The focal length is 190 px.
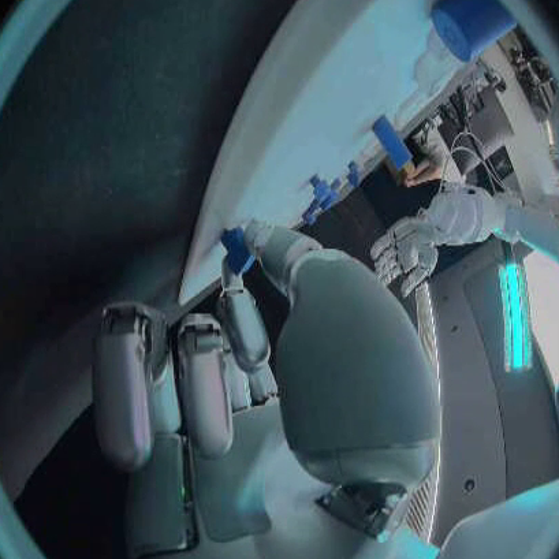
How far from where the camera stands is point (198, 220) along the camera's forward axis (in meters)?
0.095

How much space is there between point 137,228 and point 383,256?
1.342 feet

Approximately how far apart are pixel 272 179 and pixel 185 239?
0.059m

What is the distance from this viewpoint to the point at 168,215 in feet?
0.249

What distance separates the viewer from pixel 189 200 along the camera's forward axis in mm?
80

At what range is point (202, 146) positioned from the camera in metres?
0.062

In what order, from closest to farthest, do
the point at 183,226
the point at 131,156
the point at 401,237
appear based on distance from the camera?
1. the point at 131,156
2. the point at 183,226
3. the point at 401,237

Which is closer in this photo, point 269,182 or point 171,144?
point 171,144

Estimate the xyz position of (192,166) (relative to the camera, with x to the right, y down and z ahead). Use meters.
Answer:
(-0.035, -0.037, 0.065)

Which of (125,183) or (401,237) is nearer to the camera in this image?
(125,183)

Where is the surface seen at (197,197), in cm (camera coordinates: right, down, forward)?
(-4.0, -3.3, 8.4)

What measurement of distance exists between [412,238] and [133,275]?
443mm

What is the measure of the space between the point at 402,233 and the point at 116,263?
0.449 metres

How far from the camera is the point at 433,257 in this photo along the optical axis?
0.965 feet

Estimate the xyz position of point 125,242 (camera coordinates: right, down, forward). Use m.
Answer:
(-0.065, -0.014, 0.062)

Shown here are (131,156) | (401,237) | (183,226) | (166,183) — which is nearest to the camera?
(131,156)

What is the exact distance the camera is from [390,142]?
118 mm

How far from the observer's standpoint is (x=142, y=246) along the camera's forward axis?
0.074 meters

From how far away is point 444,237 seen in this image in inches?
10.63

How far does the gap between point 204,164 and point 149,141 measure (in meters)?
0.029

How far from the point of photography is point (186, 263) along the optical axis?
123mm

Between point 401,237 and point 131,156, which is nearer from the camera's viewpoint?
point 131,156
